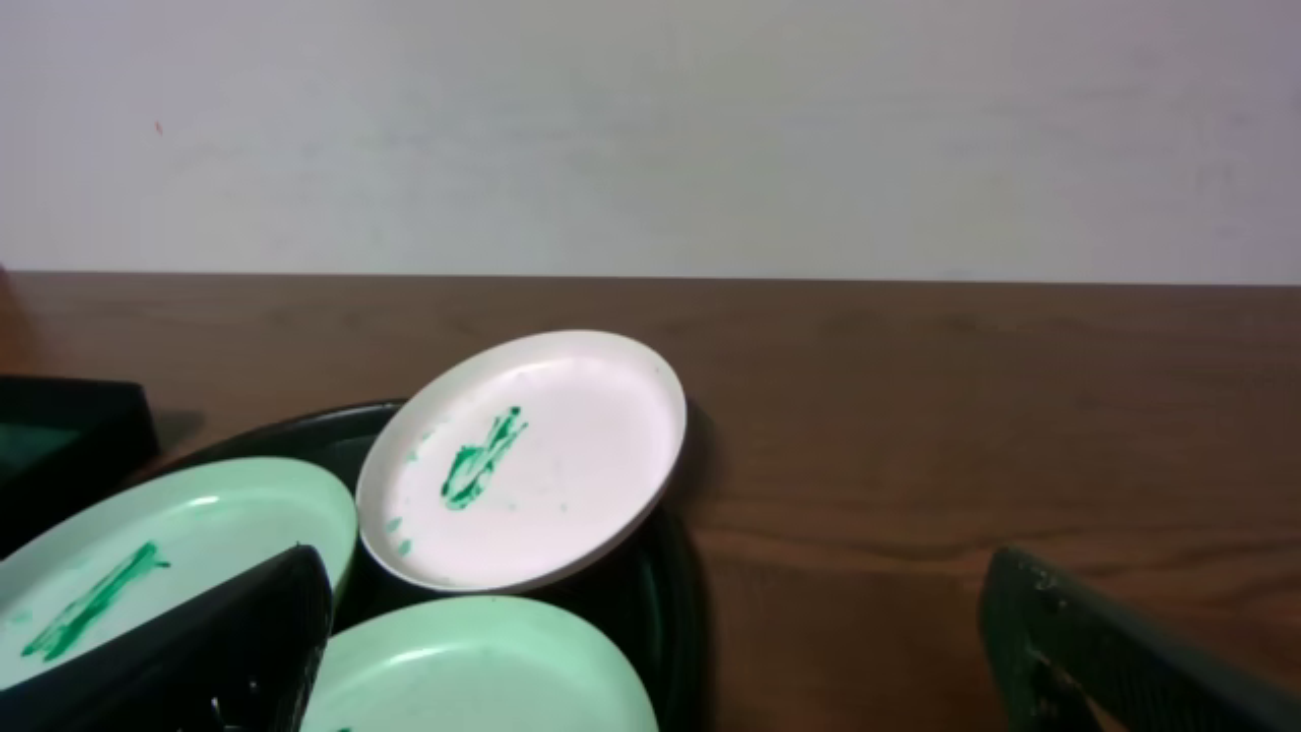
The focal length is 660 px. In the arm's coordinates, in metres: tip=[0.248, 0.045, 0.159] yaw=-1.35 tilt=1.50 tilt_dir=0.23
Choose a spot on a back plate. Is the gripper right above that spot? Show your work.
Back plate: pixel (533, 456)
Spot straight below the gripper: below the image
Gap right in the image: about -0.077 m
Gap up in the image: about 0.224 m
Image right, in the arm's axes = (cos(yaw), sin(yaw)) = (cos(-1.35), sin(-1.35)) = (0.219, -0.976)
Image up, in the arm's axes = (-sin(yaw), cos(yaw)) = (0.976, 0.219)
Move = gap right * image right + gap up * image up = -0.077 * (0.219, -0.976) + 0.224 * (0.976, 0.219) = (0.202, 0.124) m
Target = tip + move = (0.248, 0.045) + (0.202, 0.124) = (0.450, 0.169) m
Length of the move = sqrt(0.202^2 + 0.124^2) = 0.237 m
Lined up (within 0.02 m)? 0.237 >= 0.02, so no
